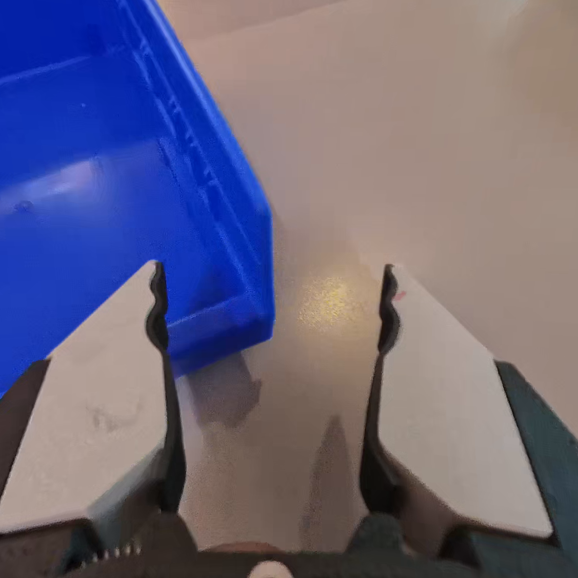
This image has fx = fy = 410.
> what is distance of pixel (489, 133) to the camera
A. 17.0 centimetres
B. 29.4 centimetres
B. 29.4 centimetres
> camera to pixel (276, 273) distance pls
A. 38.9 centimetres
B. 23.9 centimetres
B. 23.9 centimetres
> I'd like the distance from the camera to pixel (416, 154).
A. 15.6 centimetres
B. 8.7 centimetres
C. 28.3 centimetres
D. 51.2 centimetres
C. 28.3 centimetres
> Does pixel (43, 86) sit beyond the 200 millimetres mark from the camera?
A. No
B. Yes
B. Yes
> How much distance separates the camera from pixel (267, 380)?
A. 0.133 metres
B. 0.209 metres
B. 0.209 metres
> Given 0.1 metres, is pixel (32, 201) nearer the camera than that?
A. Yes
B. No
B. No
